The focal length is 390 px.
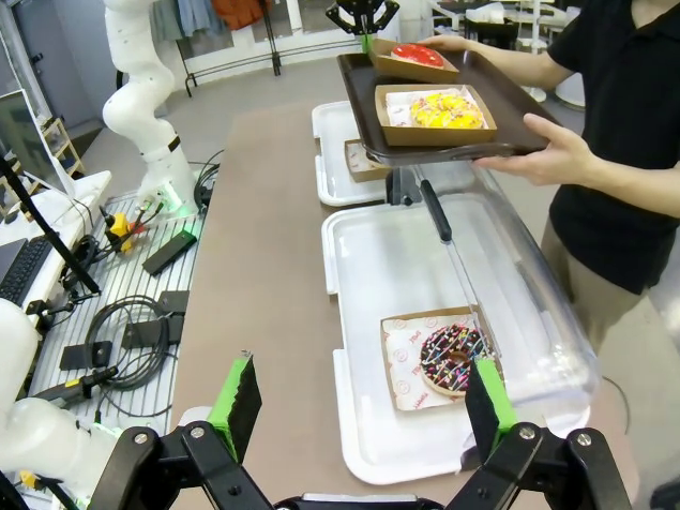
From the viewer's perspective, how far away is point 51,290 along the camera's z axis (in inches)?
34.14

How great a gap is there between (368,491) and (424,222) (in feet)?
1.469

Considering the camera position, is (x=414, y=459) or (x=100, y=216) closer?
(x=414, y=459)

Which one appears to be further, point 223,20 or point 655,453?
point 223,20

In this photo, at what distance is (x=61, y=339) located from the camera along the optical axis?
77.6 centimetres

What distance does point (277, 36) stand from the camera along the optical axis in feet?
12.634

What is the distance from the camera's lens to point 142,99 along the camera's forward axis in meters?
0.820

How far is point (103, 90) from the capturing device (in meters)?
3.751

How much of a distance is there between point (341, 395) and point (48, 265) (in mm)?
973

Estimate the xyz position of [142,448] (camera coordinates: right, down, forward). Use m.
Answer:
(-0.052, 0.051, 0.085)

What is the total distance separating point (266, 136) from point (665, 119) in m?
0.896

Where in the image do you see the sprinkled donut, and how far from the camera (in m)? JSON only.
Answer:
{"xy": [450, 357], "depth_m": 0.445}

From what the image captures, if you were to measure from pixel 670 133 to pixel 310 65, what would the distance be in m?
4.109

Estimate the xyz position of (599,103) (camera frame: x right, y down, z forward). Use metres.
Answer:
(0.401, -0.238, 0.477)

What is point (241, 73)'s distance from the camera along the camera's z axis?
406.7 centimetres

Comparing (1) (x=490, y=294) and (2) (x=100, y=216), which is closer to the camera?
(1) (x=490, y=294)

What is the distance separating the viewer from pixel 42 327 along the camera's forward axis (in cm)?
79.5

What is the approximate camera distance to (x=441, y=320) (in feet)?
1.645
